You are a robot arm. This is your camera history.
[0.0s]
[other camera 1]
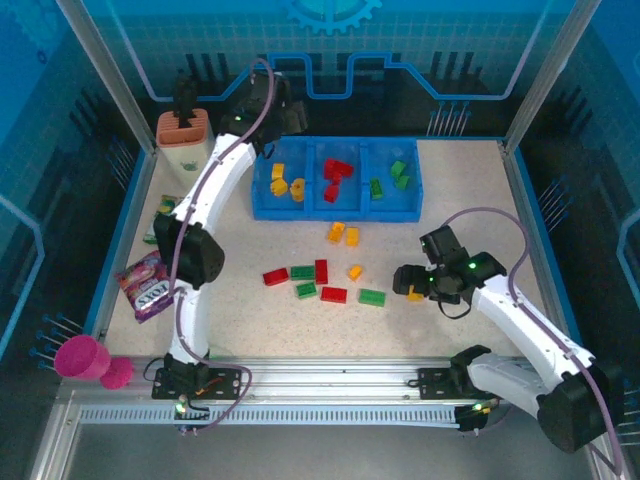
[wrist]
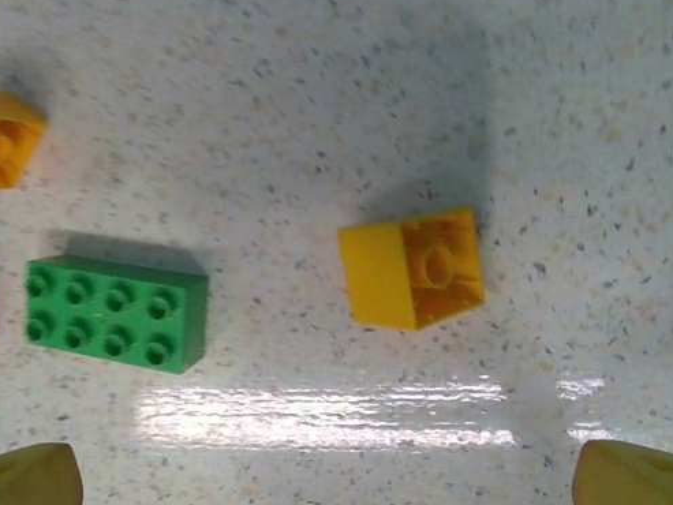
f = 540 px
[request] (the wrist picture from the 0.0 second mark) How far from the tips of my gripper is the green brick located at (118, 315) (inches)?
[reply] about 4.7 inches
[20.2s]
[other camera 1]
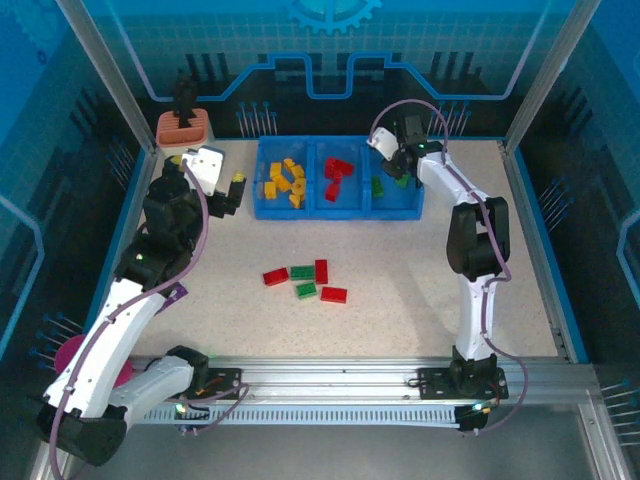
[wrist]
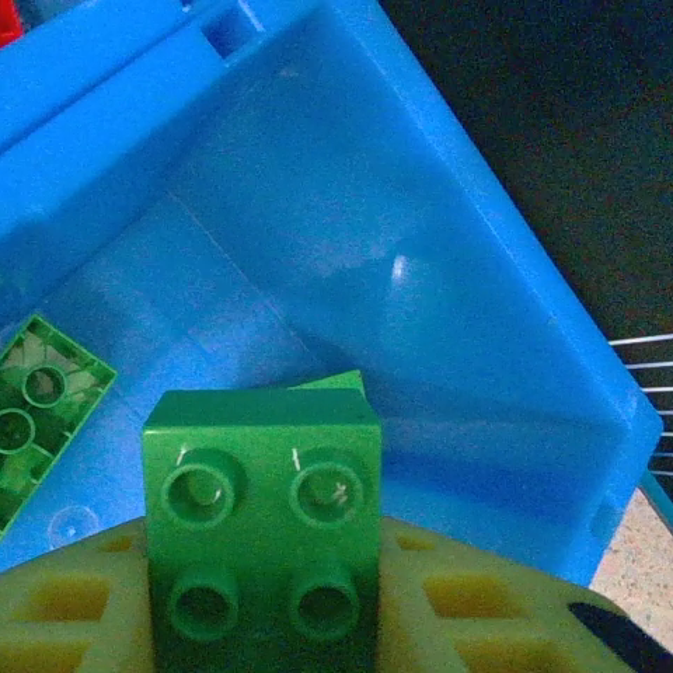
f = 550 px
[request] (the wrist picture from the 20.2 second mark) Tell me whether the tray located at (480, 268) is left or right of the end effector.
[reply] right
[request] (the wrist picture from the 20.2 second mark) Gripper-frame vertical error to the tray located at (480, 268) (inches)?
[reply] 1.2 inches up
